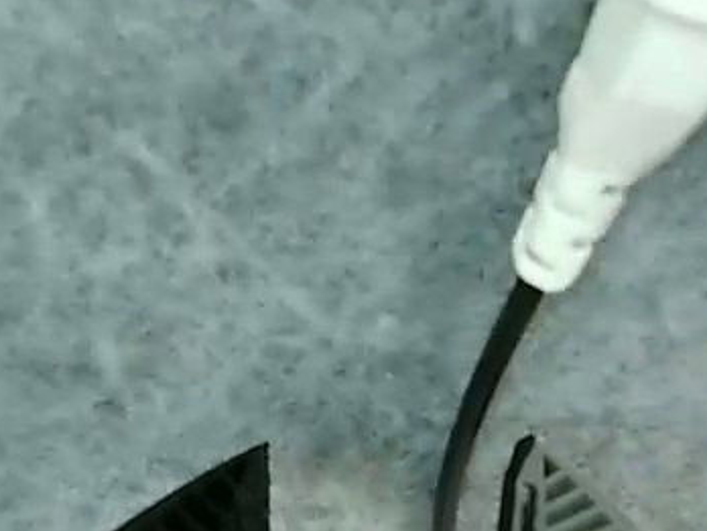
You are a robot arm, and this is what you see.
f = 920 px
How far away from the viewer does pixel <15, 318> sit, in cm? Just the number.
10.5
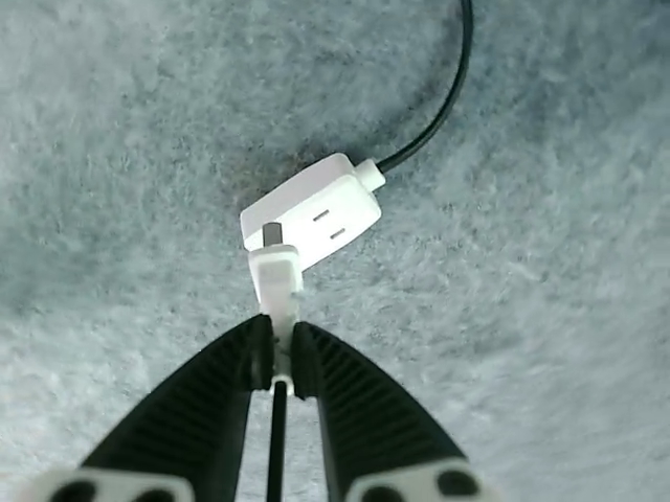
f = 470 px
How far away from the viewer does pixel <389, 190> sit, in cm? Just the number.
21.9
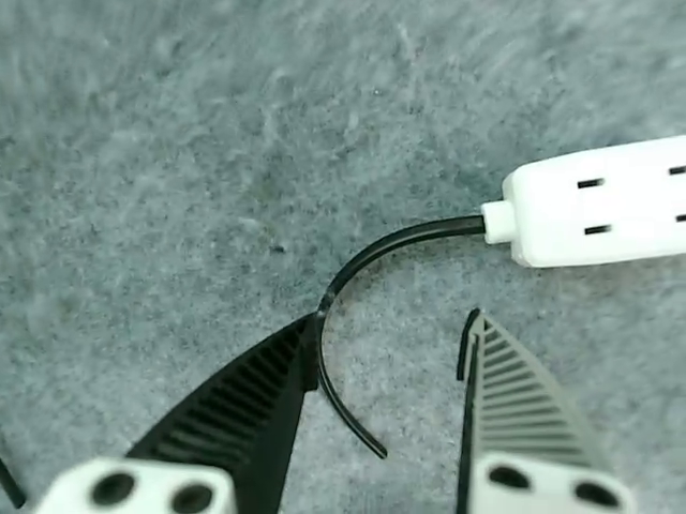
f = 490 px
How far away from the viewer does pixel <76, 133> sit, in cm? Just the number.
14.8
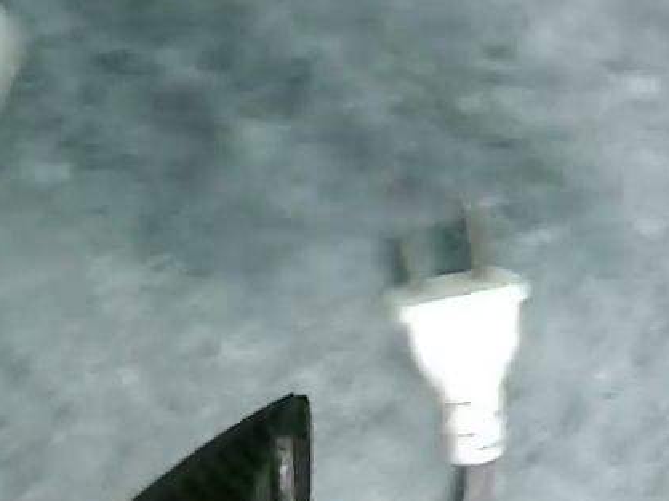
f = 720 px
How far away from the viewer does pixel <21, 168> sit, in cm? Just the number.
14.7
